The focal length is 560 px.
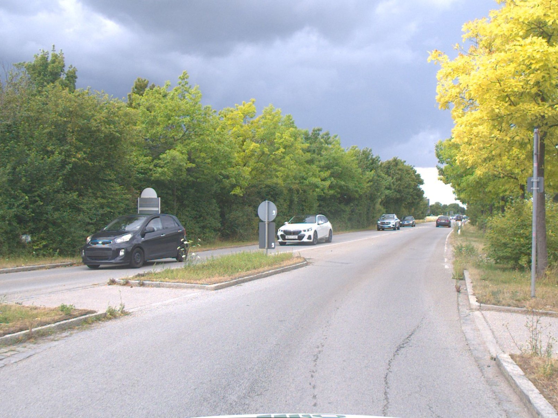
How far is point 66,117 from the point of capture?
18.5 m

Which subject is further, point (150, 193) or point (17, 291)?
point (150, 193)

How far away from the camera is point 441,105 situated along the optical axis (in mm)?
13377

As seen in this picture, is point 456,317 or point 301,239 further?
point 301,239

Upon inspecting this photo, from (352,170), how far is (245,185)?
21396 millimetres

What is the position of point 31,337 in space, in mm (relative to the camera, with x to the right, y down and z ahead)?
(-2763, 1368, 6261)

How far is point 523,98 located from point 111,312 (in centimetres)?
847

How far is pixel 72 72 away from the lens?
2400 centimetres

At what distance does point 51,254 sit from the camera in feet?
57.7

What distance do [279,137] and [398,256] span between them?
47.7ft

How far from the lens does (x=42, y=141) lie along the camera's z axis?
18835 mm

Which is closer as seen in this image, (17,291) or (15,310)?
(15,310)

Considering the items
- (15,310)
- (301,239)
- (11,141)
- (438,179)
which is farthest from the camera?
(438,179)

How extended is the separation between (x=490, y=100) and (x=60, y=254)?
1378cm

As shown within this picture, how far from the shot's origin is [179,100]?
25.2 metres

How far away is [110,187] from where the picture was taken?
824 inches

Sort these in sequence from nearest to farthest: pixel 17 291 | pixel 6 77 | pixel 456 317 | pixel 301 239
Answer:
1. pixel 456 317
2. pixel 17 291
3. pixel 6 77
4. pixel 301 239

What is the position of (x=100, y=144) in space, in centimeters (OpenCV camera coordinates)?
(-619, -214, 1941)

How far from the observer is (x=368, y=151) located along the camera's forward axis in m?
65.7

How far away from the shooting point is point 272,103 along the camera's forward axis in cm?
3395

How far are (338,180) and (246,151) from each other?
20.5m

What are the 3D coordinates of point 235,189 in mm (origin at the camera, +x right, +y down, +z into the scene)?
(-2525, -1078, 32423)

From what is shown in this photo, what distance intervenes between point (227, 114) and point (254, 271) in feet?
55.1
